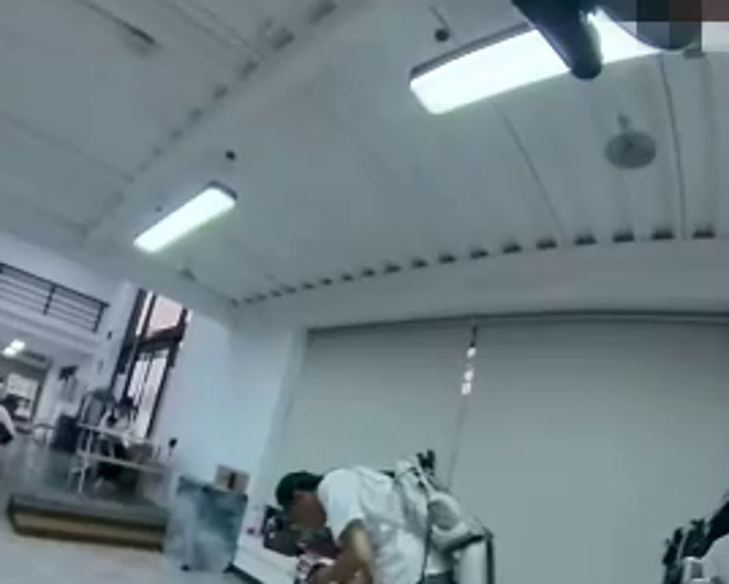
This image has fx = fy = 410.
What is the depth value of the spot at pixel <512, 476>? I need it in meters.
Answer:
About 2.57 m from the camera.
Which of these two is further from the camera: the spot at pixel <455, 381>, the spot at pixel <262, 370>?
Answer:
The spot at pixel <262, 370> is the more distant one.
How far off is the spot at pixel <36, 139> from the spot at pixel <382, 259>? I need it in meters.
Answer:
2.67 m
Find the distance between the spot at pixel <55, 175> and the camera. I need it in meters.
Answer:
The spot at pixel <55, 175> sits about 2.76 m away.
